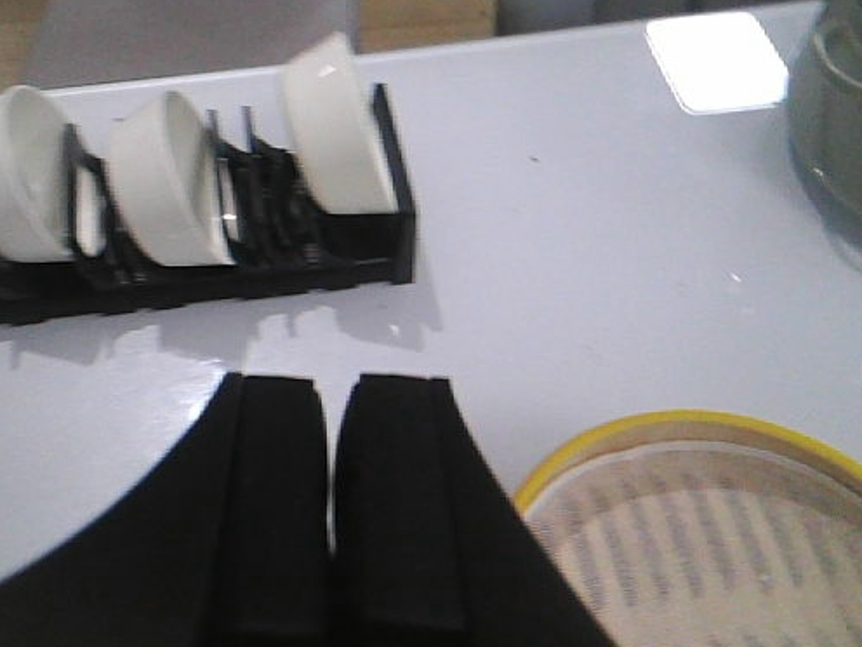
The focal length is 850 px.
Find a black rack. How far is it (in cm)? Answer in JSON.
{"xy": [291, 247], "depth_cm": 58.6}
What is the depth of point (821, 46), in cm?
54.5
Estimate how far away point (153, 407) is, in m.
0.542
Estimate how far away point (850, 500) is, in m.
0.393
